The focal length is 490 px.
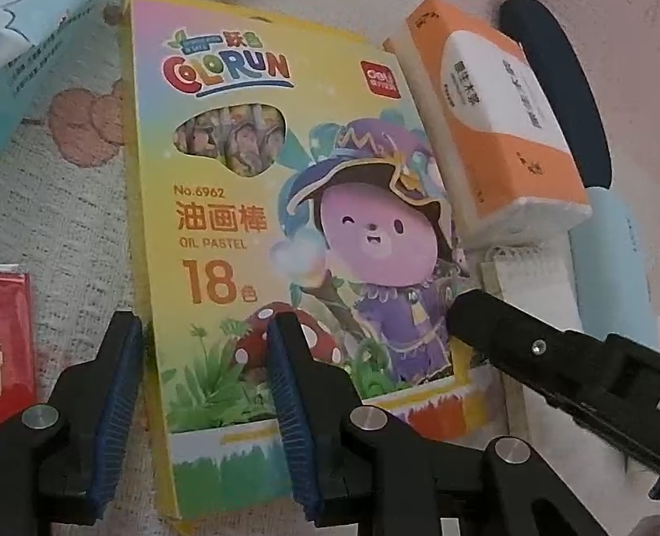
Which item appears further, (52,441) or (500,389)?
(500,389)

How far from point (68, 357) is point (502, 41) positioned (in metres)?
0.241

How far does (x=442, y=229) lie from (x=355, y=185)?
0.044 metres

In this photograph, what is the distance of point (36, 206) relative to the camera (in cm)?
11.9

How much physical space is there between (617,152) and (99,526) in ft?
1.637

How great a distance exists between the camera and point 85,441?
0.239 ft

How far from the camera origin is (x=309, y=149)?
0.537 ft

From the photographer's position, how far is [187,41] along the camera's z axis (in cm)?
14.9

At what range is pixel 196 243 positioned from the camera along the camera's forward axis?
0.419 feet

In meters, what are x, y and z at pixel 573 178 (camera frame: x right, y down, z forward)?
(0.122, -0.039, 0.214)

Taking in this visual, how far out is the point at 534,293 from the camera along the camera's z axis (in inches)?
8.92

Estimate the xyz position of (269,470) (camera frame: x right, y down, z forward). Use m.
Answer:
(-0.013, 0.053, 0.119)

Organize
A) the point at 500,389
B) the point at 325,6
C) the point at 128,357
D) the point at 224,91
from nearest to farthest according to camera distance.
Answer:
the point at 128,357 < the point at 224,91 < the point at 500,389 < the point at 325,6

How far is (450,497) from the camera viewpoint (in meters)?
0.077

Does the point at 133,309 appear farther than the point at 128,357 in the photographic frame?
Yes

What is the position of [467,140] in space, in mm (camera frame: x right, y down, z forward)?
(60, -51, 195)

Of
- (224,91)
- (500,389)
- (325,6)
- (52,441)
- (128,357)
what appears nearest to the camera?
(52,441)

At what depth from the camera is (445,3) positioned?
204 mm

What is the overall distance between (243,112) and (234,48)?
2.9 cm

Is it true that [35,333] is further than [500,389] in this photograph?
No

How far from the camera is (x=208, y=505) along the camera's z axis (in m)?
0.107

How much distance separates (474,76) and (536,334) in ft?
0.359
